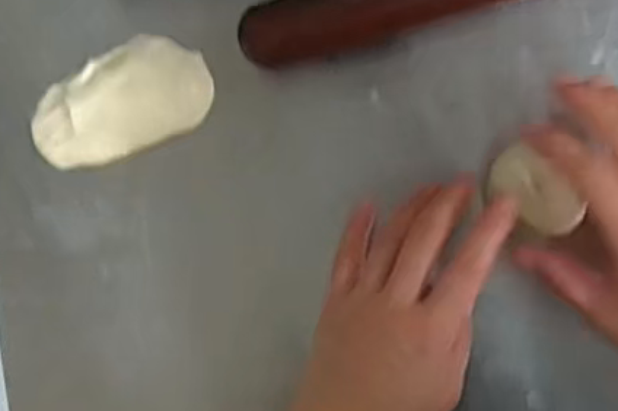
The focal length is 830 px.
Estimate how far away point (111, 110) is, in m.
0.505
